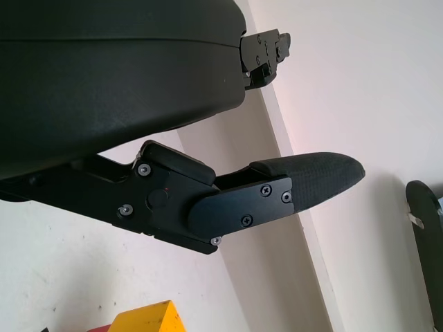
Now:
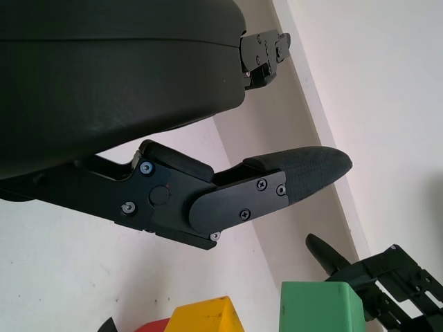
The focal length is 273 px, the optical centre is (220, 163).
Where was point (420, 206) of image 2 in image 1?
[363, 208]
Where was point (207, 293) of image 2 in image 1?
[157, 295]
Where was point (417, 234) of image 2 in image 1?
[359, 233]
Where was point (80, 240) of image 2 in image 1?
[12, 248]
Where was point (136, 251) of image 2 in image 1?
[79, 256]
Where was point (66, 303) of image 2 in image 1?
out of view
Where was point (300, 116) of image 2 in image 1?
[257, 120]
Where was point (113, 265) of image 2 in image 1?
[51, 273]
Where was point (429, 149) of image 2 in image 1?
[372, 156]
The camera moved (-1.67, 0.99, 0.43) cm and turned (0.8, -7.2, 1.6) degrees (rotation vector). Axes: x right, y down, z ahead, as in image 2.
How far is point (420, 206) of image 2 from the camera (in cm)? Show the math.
Match in image 1: (363, 208)
Lens distortion: small
Corrected for the turn = (363, 208) rotated by (-0.8, 7.2, -1.6) degrees = (412, 211)
Disparity in x = 412 − 420 = -8 px, too small to triangulate
Depth ≈ 55.7 cm
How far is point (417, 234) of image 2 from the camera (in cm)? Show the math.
Match in image 1: (359, 233)
Lens distortion: small
Corrected for the turn = (359, 233) rotated by (-0.8, 7.2, -1.6) degrees = (408, 238)
Disparity in x = 408 − 417 = -9 px, too small to triangulate
Depth ≈ 57.2 cm
